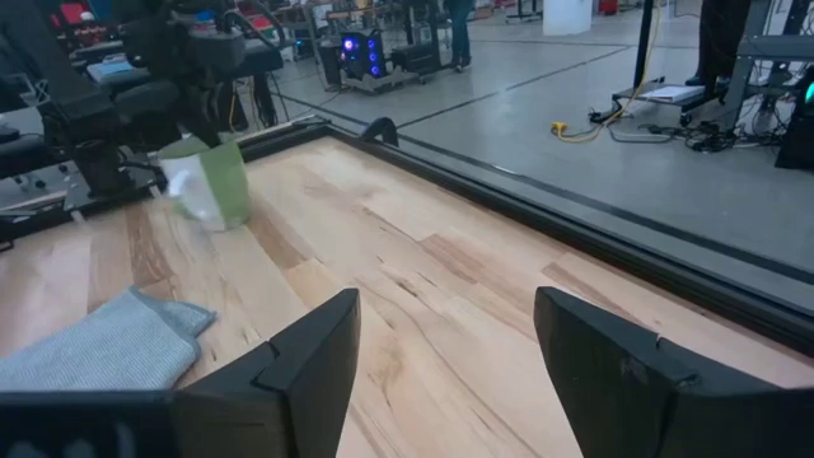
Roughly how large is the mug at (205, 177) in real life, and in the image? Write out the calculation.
Actual span: about 11.9 cm
Edge pixels: (196, 138), (218, 231)
Apparent span = sqrt((218 - 196)^2 + (231 - 138)^2) = 96 px
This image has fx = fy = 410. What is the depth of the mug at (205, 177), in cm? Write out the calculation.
Distance from the camera = focal length * actual span / apparent span = 410 * 11.9 / 96 = 50.8 cm
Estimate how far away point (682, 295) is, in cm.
31.4
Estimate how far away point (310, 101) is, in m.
4.969
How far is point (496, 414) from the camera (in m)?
0.254
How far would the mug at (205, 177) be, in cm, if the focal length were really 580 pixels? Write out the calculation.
Distance from the camera = focal length * actual span / apparent span = 580 * 11.9 / 96 = 71.9 cm
